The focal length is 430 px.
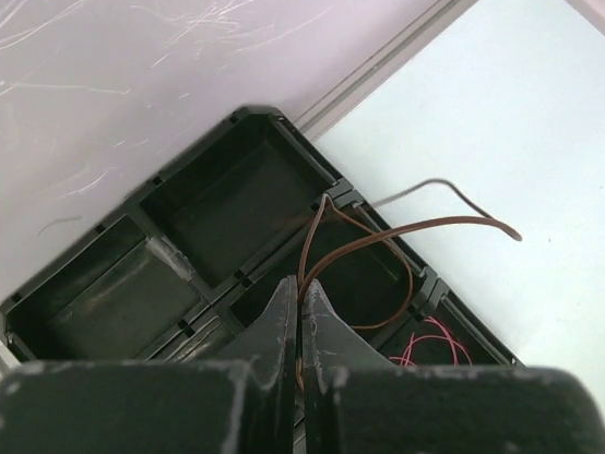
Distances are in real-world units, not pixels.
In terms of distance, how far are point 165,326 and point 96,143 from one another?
0.692ft

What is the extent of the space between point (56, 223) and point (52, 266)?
0.193 ft

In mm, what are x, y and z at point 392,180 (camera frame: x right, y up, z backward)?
(99, 51, -471)

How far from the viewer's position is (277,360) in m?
0.079

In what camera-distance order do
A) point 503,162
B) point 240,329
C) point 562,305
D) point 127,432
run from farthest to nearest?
point 503,162
point 562,305
point 240,329
point 127,432

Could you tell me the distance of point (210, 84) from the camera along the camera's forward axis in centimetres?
33.7

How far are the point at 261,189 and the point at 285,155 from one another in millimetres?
44

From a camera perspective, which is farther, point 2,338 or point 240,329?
point 2,338

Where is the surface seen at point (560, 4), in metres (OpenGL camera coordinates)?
(0.318, 0.273, -0.524)

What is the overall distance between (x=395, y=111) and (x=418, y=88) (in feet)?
0.133

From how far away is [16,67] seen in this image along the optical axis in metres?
0.204

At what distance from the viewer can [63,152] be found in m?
0.274

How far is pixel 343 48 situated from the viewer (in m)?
0.468

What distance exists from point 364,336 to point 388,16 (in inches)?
13.97

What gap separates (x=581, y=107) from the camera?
495mm

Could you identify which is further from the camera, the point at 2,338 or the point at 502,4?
the point at 502,4

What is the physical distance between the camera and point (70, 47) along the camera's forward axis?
0.712 ft

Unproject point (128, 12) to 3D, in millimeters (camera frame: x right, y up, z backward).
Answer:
(-92, 113, -226)

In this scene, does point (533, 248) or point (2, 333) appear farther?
point (533, 248)

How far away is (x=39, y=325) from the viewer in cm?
41.4

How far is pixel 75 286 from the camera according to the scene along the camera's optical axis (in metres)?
0.416

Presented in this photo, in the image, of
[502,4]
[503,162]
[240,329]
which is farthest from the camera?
[502,4]

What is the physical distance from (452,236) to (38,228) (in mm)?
387
